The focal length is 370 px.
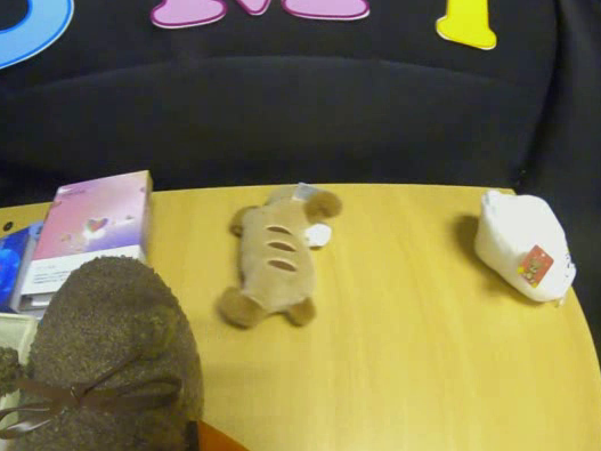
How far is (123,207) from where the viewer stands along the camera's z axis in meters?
0.476

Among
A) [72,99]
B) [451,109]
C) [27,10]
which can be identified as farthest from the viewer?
[451,109]

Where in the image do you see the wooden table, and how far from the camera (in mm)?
[446,396], 378 mm

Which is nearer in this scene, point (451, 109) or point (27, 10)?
point (27, 10)

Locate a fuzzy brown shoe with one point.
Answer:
(115, 364)

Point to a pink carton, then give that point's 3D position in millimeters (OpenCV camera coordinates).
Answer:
(94,227), at (-268, -2, 439)

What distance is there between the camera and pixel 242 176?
71.0 cm

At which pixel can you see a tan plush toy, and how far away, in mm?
(276, 260), 450 mm

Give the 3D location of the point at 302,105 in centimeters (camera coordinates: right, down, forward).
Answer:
(1.6, -23.8, 62.8)

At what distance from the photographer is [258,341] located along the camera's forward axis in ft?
1.414

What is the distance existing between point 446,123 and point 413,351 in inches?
20.08

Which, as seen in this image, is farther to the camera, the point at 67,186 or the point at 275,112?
the point at 275,112

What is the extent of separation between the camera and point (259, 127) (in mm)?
644

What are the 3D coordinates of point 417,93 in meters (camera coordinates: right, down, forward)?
(0.237, -0.283, 0.643)

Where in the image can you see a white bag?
[525, 247]

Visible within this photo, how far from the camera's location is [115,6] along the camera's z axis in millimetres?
431

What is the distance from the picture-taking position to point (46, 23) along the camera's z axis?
1.349 ft

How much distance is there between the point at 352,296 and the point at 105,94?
53.1cm

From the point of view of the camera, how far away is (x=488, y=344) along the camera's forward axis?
430 mm

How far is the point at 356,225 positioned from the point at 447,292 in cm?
18.4

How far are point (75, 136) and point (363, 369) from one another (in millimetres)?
638

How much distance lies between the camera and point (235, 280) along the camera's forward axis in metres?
0.502
